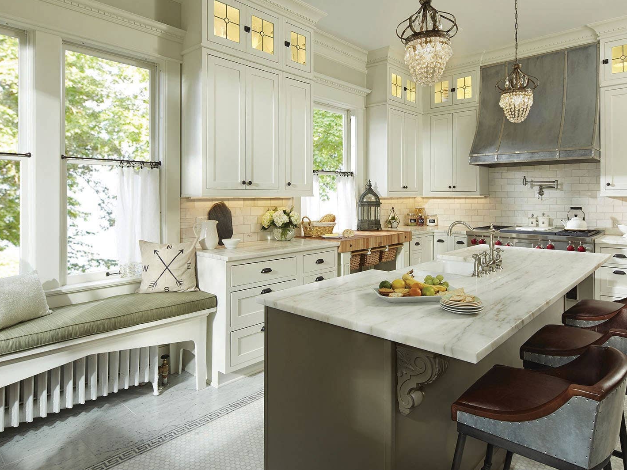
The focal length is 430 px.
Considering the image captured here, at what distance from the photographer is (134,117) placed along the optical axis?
11.5 feet

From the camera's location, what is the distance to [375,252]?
4.71m

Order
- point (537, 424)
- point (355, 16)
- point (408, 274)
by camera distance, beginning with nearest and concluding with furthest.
point (537, 424) → point (408, 274) → point (355, 16)

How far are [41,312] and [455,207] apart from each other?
5.13 meters

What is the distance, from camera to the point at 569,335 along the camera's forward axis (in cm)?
213

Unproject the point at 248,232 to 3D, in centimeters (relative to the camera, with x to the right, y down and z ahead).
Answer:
(-62, -2, 424)

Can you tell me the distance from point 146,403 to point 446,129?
4748mm

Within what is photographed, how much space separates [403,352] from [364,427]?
36cm

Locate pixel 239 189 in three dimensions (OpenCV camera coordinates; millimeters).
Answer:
(-620, -388, 3709)

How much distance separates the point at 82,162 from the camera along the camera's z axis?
3197mm

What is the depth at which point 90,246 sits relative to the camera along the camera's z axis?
3272mm

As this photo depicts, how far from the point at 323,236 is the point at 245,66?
182cm

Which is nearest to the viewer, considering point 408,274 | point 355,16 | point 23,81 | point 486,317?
point 486,317

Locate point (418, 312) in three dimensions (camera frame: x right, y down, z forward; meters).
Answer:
(0.43, 0.32, 1.74)

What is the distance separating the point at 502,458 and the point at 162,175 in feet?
10.1

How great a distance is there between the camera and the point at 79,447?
257 cm

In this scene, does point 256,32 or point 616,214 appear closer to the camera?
point 256,32

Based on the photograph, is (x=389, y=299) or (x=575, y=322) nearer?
(x=389, y=299)

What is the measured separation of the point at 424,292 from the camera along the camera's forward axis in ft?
6.23

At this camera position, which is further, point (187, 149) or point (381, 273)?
point (187, 149)

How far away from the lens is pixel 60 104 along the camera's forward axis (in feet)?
10.0

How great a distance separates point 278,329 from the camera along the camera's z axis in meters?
1.96

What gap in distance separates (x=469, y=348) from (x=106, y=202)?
2.93 meters
